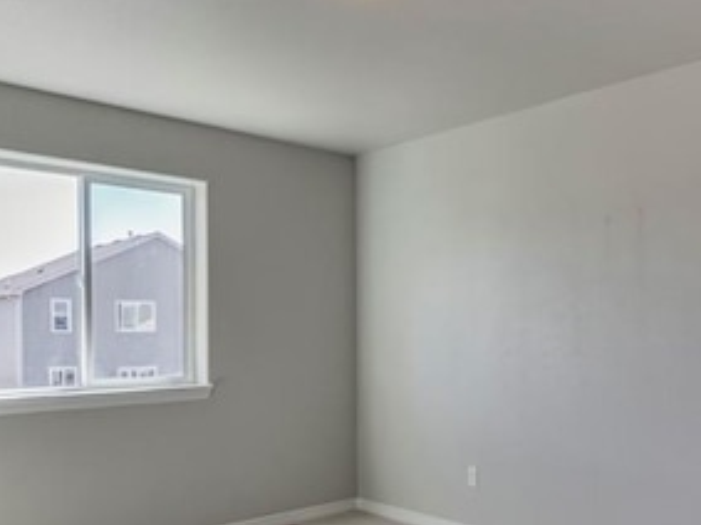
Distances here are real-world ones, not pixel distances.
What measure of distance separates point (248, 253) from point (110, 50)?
1.58 metres

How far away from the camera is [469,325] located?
4.31 meters

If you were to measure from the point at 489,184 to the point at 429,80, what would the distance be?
2.71ft

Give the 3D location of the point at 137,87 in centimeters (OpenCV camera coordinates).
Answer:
(-99, -84, 401)

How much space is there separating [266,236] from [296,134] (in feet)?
2.13

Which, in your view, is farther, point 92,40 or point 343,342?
point 343,342

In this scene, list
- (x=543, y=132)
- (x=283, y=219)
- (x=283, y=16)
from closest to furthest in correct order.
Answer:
(x=283, y=16) < (x=543, y=132) < (x=283, y=219)

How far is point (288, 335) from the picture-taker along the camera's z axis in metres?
4.90

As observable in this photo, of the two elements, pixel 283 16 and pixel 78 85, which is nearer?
pixel 283 16

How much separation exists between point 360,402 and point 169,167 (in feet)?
6.25

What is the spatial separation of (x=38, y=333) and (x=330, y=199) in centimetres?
190

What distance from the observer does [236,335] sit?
15.4 feet

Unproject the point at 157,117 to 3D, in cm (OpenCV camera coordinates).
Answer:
(-102, -79, 453)

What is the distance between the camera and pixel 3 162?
13.7ft

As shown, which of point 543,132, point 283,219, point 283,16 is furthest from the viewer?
point 283,219

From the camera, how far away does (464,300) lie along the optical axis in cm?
434

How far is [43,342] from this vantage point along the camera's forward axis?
13.8 feet

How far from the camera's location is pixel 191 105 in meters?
4.27

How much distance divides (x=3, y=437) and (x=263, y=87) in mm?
2099

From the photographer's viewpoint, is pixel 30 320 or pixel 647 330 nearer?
pixel 647 330

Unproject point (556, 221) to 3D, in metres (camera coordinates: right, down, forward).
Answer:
(1.08, -0.22, 3.81)

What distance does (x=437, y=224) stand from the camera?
15.0 feet

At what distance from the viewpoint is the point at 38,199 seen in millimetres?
4266
